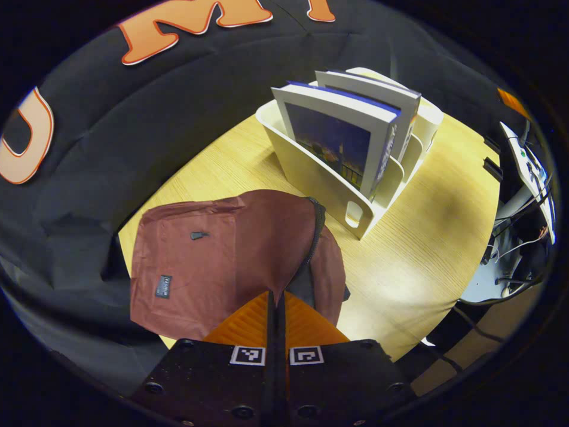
lens-to-spot at pixel (244, 272) distance - 29.4 centimeters.
viewer distance to the table at (426, 250) - 28.8 centimeters.
measured distance the spot at pixel (244, 272) to the table at (426, 250) - 34.2 centimeters.
the spot at pixel (195, 213) depth from viewpoint - 34.2 centimeters.
line length the spot at pixel (195, 235) to the spot at pixel (213, 292) - 12.4 centimeters.
the spot at pixel (279, 95) vs the spot at pixel (213, 292) nearer - The spot at pixel (279, 95).
